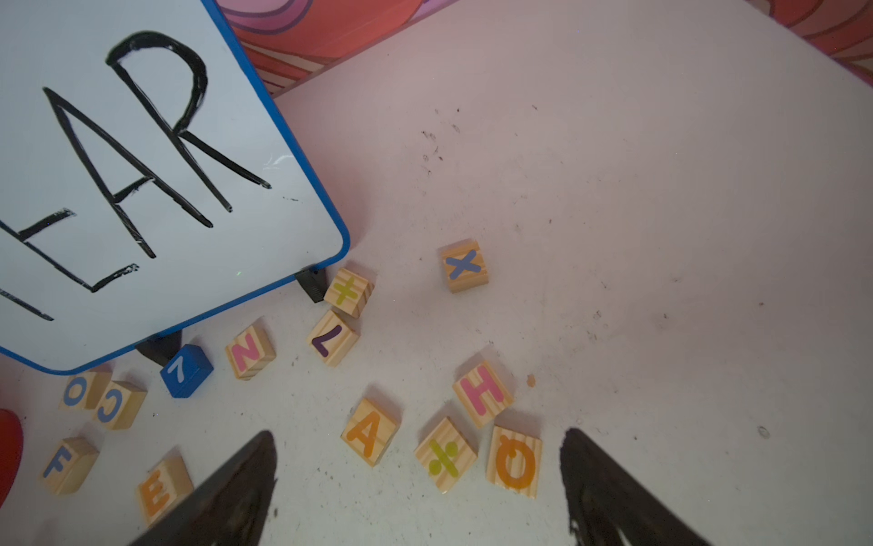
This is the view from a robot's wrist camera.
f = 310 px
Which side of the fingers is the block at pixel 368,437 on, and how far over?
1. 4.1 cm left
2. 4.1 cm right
1.
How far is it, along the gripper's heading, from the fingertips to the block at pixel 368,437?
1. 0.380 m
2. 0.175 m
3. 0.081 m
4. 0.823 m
3.
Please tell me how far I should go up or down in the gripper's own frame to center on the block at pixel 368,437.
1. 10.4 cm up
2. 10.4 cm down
2.
